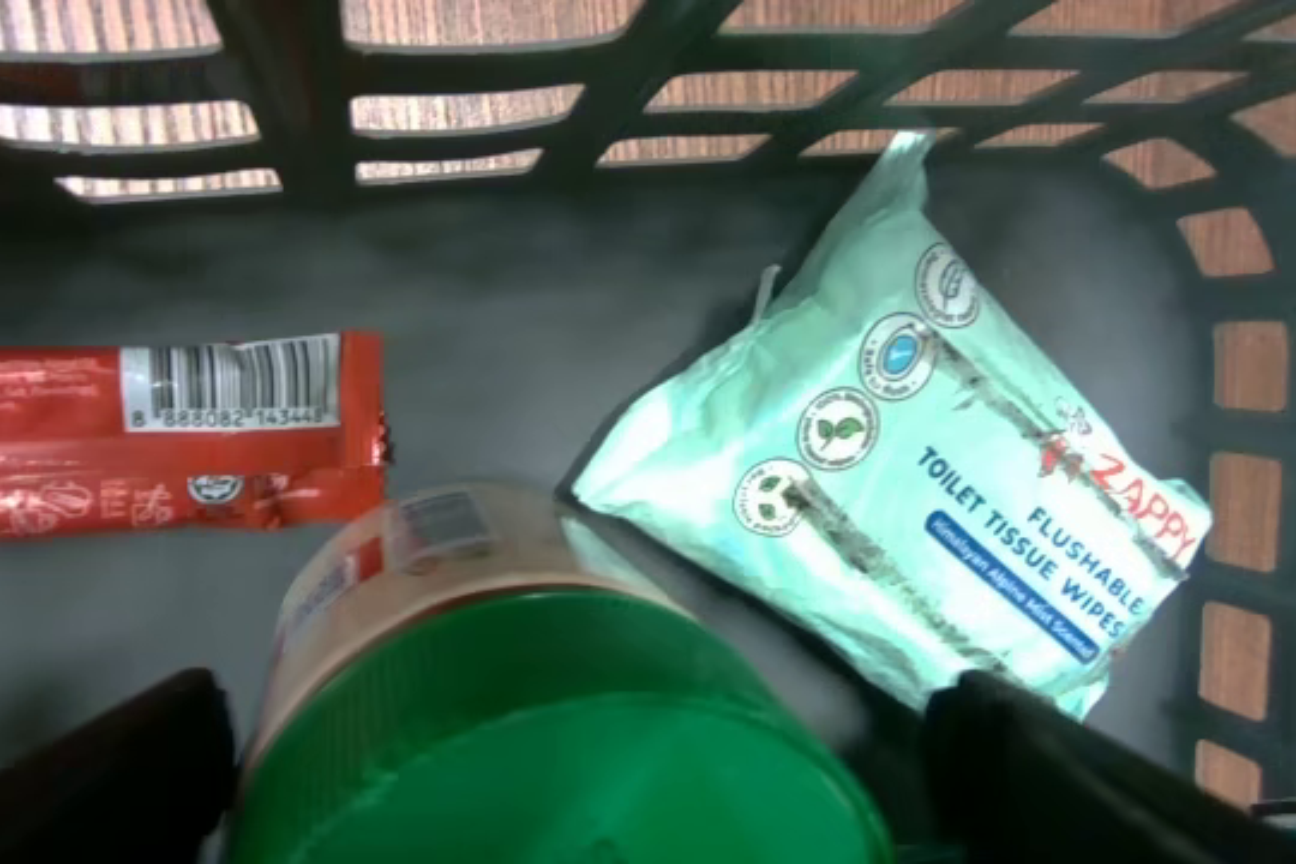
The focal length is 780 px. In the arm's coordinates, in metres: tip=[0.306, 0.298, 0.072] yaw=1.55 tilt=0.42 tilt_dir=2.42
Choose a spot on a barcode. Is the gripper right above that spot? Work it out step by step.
Barcode: at (258, 385)
Where the gripper would land: (585, 709)
Offset right in the picture ≈ -0.041 m
Offset up in the picture ≈ 0.036 m
Picture right, in the arm's axes = (cos(yaw), sin(yaw)) = (cos(1.55), sin(1.55)) = (0.021, 1.000)
Picture up, in the arm's axes = (-sin(yaw), cos(yaw)) = (-1.000, 0.021)
Move = offset right × picture right + offset up × picture up = -0.041 × (0.021, 1.000) + 0.036 × (-1.000, 0.021) = (-0.037, -0.040) m
Target = tip + move = (0.306, 0.298) + (-0.037, -0.040) = (0.269, 0.258) m
Distance to move = √((-0.037)² + (-0.040)²) = 0.054 m
Lined up (within 0.02 m)? 0.054 ≥ 0.02, so no
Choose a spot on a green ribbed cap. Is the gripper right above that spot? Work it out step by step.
Green ribbed cap: at (550, 730)
Where the gripper would land: (585, 709)
Offset right in the picture ≈ -0.010 m
Offset up in the picture ≈ 0.013 m, after correcting for the viewing angle (in raw pixels, the point is below the landing spot)
Picture right, in the arm's axes = (cos(yaw), sin(yaw)) = (cos(1.55), sin(1.55)) = (0.021, 1.000)
Picture up, in the arm's axes = (-sin(yaw), cos(yaw)) = (-1.000, 0.021)
Move = offset right × picture right + offset up × picture up = -0.010 × (0.021, 1.000) + 0.013 × (-1.000, 0.021) = (-0.013, -0.010) m
Target = tip + move = (0.306, 0.298) + (-0.013, -0.010) = (0.293, 0.288) m
Distance to move = √((-0.013)² + (-0.010)²) = 0.016 m
Lined up (within 0.02 m)? 0.016 < 0.02, so yes
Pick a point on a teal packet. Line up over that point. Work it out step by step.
Teal packet: at (874, 464)
Where the gripper would land: (585, 709)
Offset right in the picture ≈ 0.060 m
Offset up in the picture ≈ 0.023 m
Picture right, in the arm's axes = (cos(yaw), sin(yaw)) = (cos(1.55), sin(1.55)) = (0.021, 1.000)
Picture up, in the arm's axes = (-sin(yaw), cos(yaw)) = (-1.000, 0.021)
Move = offset right × picture right + offset up × picture up = 0.060 × (0.021, 1.000) + 0.023 × (-1.000, 0.021) = (-0.022, 0.060) m
Target = tip + move = (0.306, 0.298) + (-0.022, 0.060) = (0.284, 0.358) m
Distance to move = √((-0.022)² + 0.060²) = 0.064 m
Lined up already (within 0.02 m)? 0.064 ≥ 0.02, so no
